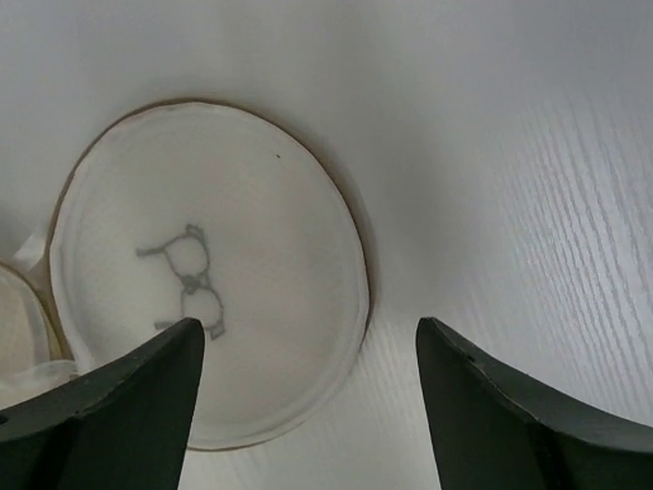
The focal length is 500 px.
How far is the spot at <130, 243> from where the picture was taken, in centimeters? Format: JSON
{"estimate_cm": 24.1}
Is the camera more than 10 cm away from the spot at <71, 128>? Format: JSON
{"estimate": true}
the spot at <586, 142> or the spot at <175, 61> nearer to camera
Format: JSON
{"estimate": "spot at <586, 142>"}
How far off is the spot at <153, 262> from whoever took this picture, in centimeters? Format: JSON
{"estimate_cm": 23.9}
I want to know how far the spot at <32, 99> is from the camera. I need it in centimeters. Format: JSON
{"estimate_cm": 24.5}
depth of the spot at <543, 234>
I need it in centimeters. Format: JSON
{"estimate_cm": 19.3}
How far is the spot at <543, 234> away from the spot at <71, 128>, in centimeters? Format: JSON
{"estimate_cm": 22.1}
